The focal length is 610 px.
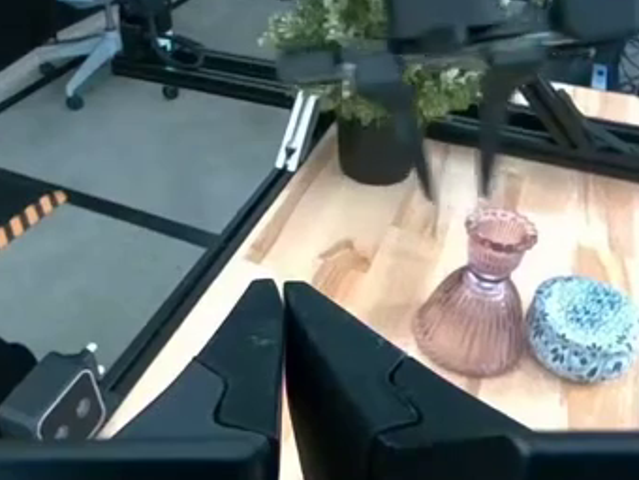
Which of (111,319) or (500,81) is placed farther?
(111,319)

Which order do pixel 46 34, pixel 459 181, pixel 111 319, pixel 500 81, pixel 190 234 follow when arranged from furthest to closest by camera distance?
pixel 46 34 → pixel 190 234 → pixel 111 319 → pixel 459 181 → pixel 500 81

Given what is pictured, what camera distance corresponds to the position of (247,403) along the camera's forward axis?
65mm

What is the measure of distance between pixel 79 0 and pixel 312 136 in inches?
74.74

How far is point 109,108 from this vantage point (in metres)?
2.356

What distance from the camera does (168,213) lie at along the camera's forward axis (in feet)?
6.078

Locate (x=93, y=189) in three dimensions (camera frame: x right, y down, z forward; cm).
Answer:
(-74.5, -16.6, 192.9)

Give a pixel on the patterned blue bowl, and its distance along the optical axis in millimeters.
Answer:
(585, 328), 374 millimeters

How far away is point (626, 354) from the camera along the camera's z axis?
1.216 ft

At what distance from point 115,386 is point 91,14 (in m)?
3.088

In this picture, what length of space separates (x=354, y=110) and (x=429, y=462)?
399 mm

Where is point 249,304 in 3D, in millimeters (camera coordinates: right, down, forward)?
(-11, 10, 95)

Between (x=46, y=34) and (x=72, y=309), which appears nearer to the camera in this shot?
(x=72, y=309)

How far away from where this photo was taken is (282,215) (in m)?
0.501

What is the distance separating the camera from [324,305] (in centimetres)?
9.5

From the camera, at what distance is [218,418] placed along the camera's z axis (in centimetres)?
6.1

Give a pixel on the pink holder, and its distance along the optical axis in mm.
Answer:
(474, 296), 393 mm

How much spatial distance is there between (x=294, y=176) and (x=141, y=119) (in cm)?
192.1

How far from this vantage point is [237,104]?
7.966ft
